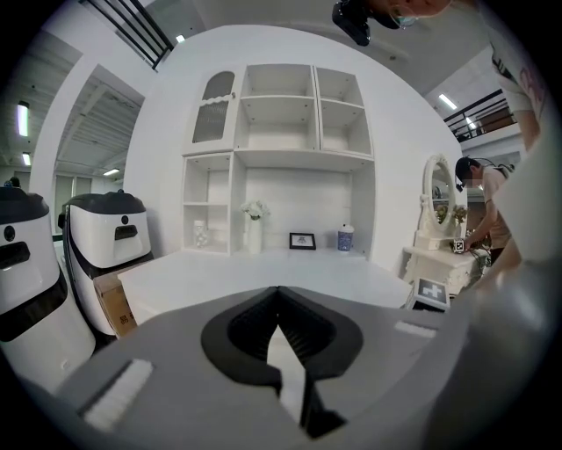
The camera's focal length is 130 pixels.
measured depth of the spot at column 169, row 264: 452 mm
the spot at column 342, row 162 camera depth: 615 mm
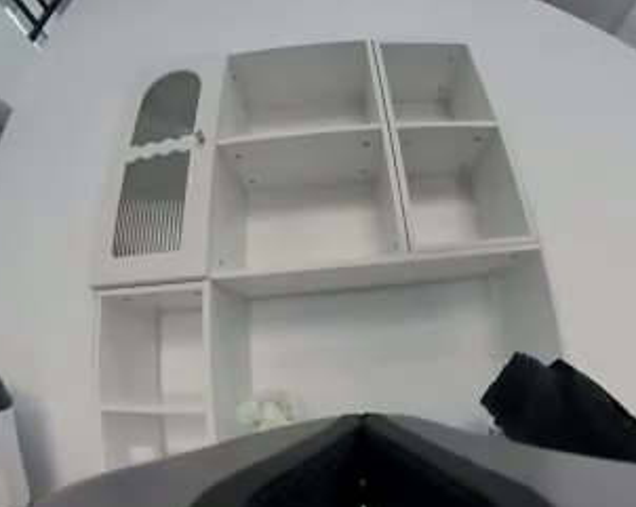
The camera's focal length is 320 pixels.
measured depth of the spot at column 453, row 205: 864 mm
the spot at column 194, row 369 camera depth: 819 mm
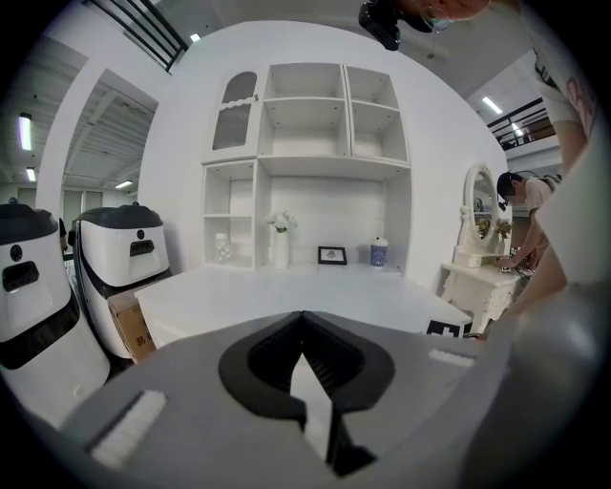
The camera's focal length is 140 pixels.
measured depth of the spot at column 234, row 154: 543 mm
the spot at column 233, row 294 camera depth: 414 mm
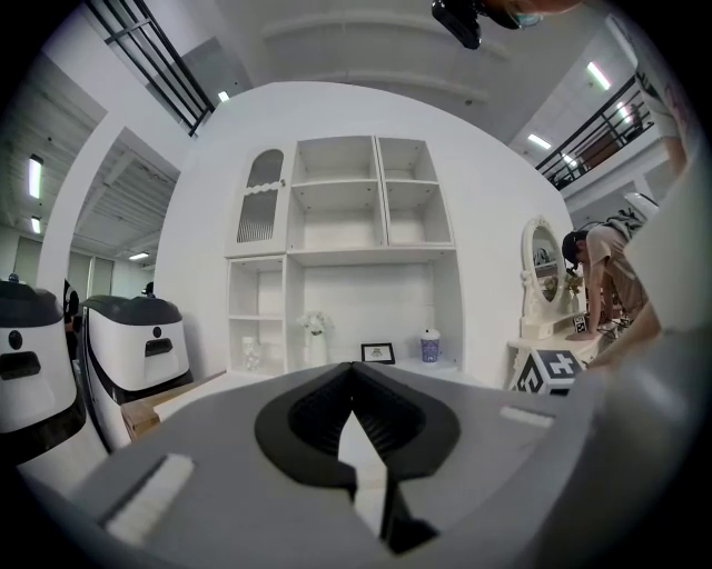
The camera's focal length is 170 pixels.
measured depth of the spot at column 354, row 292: 851 mm
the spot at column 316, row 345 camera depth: 634 mm
